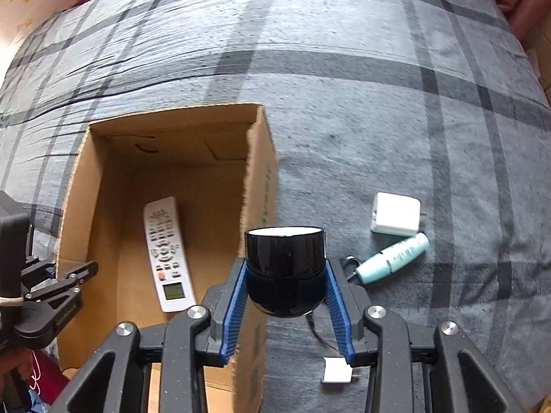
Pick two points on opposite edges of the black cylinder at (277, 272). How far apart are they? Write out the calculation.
Physical span ~ 3.3 cm
Opposite edges: (246, 273), (325, 271)
Span in the image = sqrt((325 - 246)**2 + (273 - 271)**2) = 79 px
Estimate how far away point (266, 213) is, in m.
0.229
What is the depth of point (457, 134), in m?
0.284
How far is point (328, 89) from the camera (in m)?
0.317
